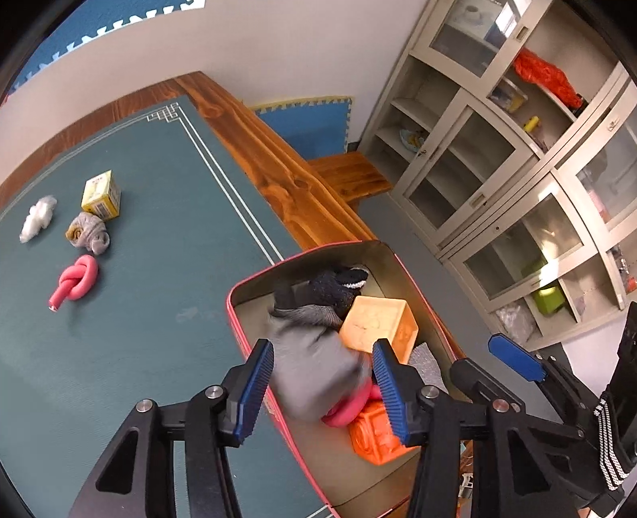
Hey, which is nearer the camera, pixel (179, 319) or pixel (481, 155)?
That would be pixel (179, 319).
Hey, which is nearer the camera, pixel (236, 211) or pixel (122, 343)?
That would be pixel (122, 343).
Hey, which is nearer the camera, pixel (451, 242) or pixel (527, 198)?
That would be pixel (527, 198).
